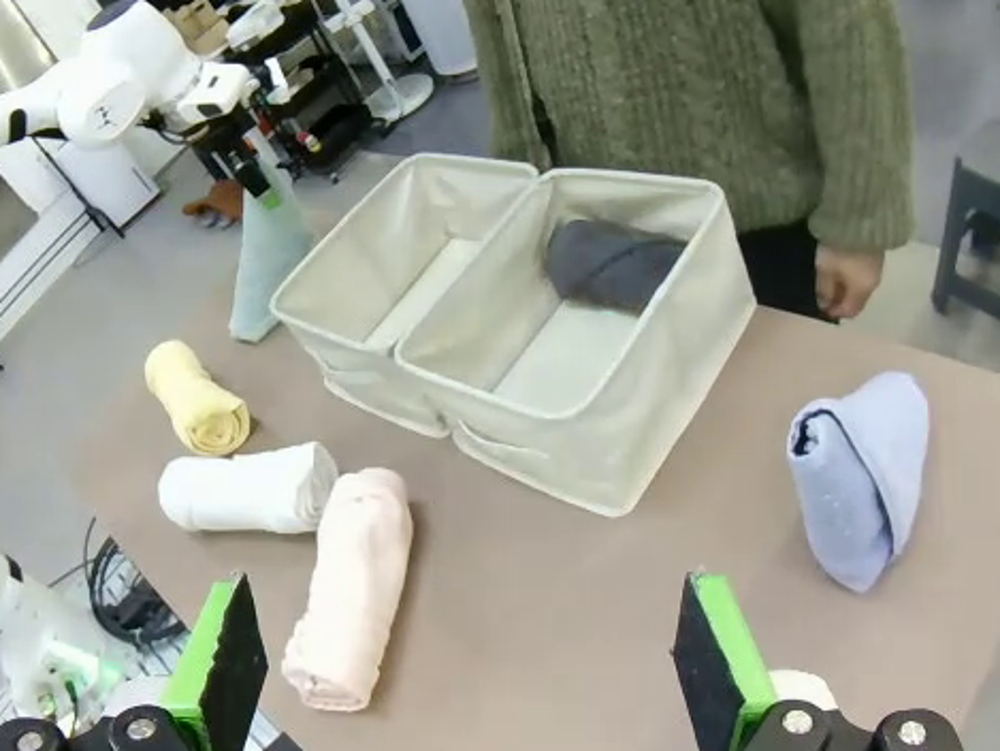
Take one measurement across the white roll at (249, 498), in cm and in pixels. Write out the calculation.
Actual size ≈ 8.1 cm
Edge pixels: (245, 454), (253, 528)
Size in the image = √((253 - 245)² + (528 - 454)²) = 74 px
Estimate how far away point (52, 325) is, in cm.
366.9
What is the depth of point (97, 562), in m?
1.084
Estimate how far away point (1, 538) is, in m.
2.663
